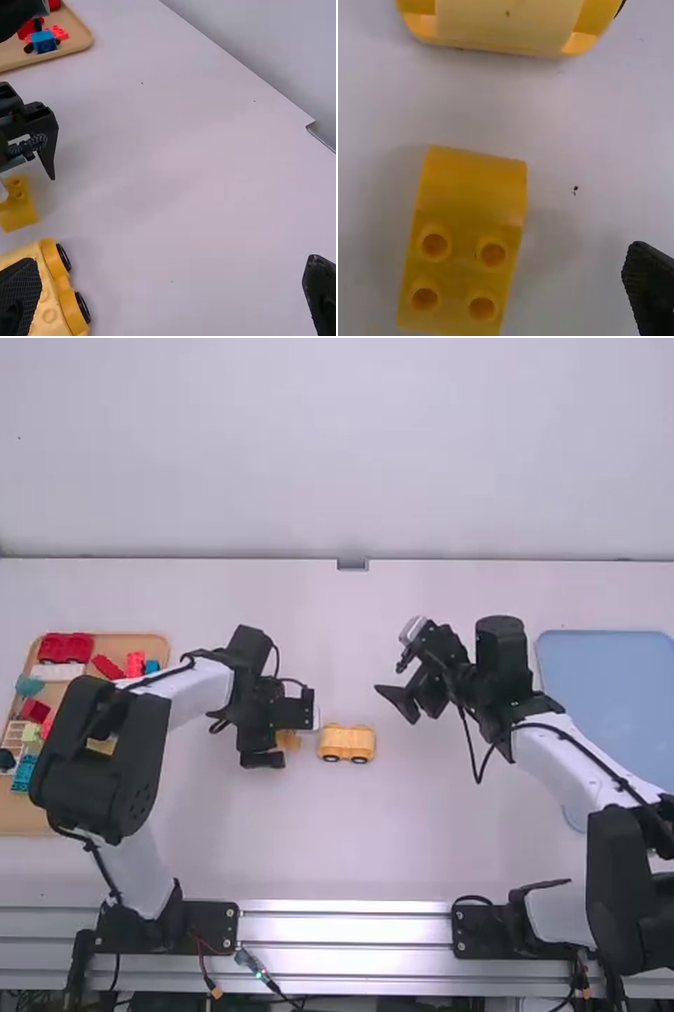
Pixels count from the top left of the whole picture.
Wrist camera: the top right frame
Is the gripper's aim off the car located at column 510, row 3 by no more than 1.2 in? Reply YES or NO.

NO.

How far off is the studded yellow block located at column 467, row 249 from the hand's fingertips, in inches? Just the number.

0.5

